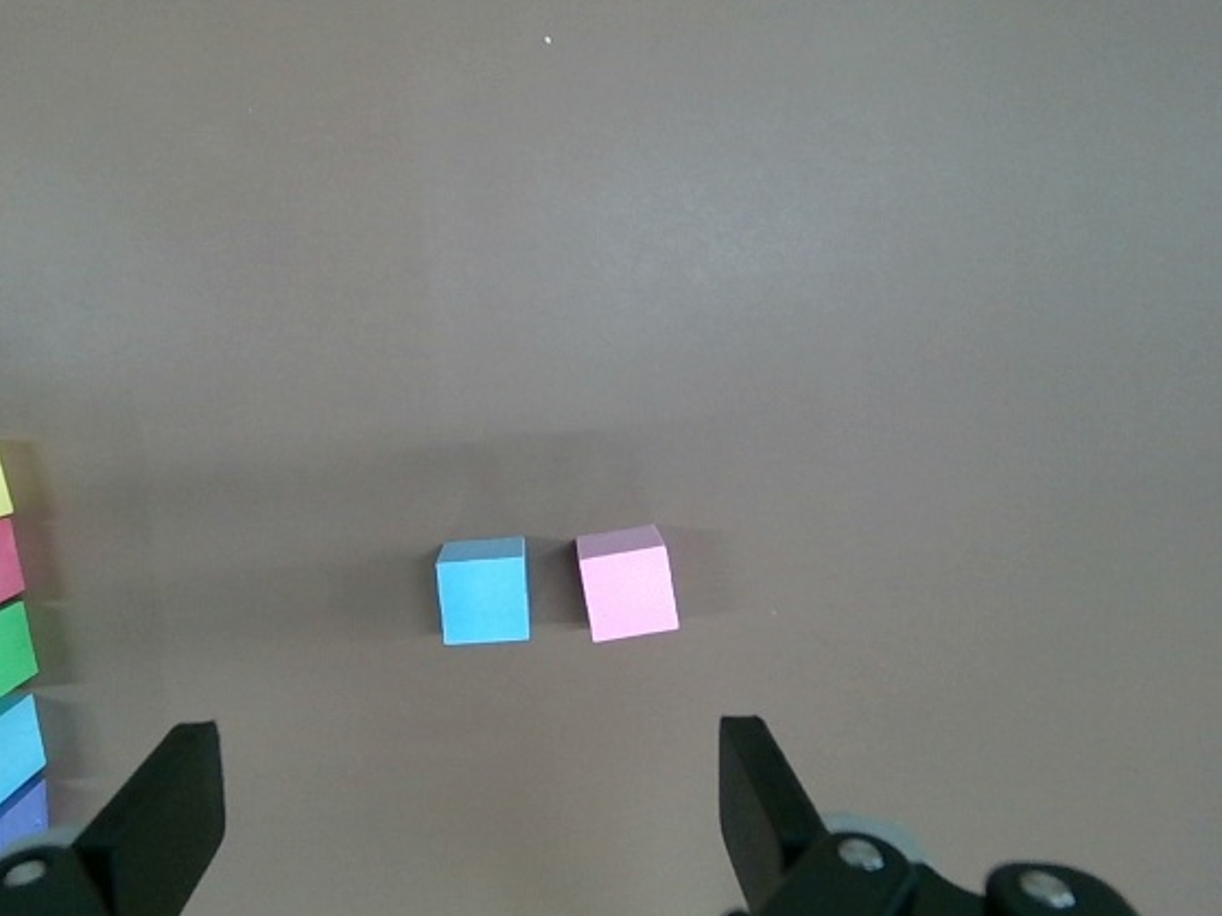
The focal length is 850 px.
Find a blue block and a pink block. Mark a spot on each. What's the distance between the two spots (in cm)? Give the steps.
Blue block: pixel (482, 573), depth ≈ 58.8 cm
Pink block: pixel (626, 576), depth ≈ 58.3 cm
Difference across the image ≈ 10.0 cm
Depth difference = 58.8 - 58.3 = 0.5 cm
Distance = sqrt(difference across the image^2 + depth difference^2) = sqrt(10.0^2 + 0.5^2) = 10.0 cm
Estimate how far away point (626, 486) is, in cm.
63.4
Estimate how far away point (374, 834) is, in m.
0.677
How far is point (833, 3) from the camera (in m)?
0.584
